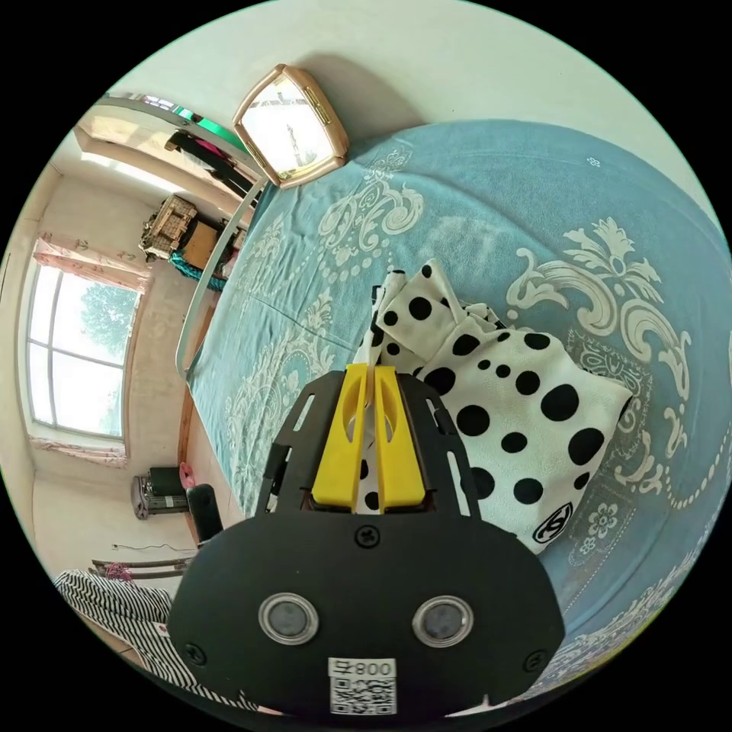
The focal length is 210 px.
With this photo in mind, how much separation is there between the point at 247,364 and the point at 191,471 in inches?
163.67

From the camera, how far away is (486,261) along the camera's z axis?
0.787ft

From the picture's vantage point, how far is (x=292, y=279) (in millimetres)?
484

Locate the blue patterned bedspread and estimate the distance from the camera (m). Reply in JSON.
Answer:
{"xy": [489, 206], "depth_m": 0.238}

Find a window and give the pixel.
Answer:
(72, 366)

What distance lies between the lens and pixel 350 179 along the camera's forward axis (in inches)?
17.44

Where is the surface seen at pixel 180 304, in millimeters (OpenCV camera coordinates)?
(-2778, -1010, 2333)

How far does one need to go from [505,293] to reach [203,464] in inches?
150.69

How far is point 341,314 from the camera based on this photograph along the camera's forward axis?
0.37 m

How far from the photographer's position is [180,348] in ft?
2.50

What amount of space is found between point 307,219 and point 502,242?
530 mm

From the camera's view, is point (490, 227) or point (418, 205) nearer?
point (490, 227)

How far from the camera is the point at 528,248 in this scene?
206mm

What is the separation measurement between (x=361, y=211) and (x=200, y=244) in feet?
8.53

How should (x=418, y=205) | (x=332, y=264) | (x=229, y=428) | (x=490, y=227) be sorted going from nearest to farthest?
1. (x=490, y=227)
2. (x=418, y=205)
3. (x=332, y=264)
4. (x=229, y=428)

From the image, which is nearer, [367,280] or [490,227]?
[490,227]

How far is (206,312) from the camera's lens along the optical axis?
2.59 m

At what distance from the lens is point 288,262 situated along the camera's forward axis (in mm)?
517

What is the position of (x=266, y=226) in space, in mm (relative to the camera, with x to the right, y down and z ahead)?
(-416, -597, 693)
